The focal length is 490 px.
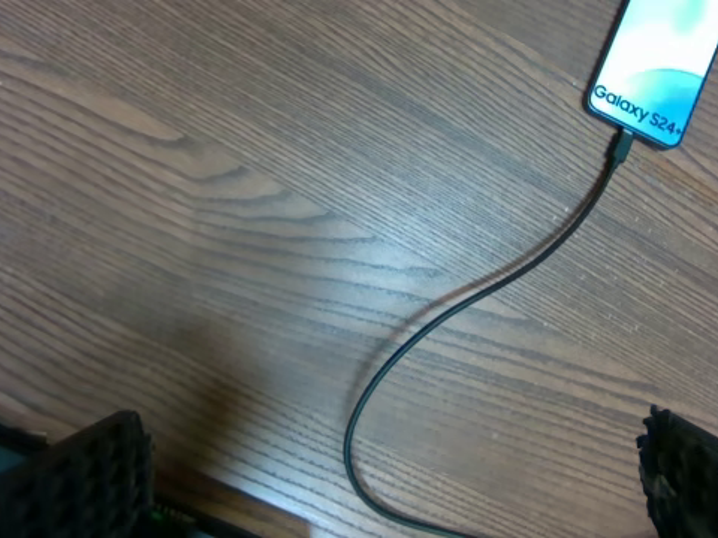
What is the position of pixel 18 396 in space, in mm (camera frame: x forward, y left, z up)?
(301, 205, -77)

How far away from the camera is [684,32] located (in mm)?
326

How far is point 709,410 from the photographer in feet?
1.11

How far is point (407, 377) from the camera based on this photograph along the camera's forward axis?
1.049 feet

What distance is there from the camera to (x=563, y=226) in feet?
1.08

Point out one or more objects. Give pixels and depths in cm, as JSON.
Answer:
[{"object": "charger", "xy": [623, 147], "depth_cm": 32.5}]

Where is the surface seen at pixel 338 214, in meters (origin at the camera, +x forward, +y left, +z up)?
(0.315, 0.013, 0.035)

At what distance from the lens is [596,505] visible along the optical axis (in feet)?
1.09

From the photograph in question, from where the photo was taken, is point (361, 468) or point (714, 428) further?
point (714, 428)

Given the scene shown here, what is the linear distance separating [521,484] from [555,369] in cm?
8.2

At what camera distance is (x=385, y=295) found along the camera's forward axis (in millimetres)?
318

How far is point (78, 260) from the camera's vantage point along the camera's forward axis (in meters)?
0.30

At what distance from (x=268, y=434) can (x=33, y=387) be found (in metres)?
0.14

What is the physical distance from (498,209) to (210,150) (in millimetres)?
191

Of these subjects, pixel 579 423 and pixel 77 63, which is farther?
pixel 579 423

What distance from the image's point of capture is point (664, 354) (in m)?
0.34

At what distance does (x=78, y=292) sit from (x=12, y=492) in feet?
0.88
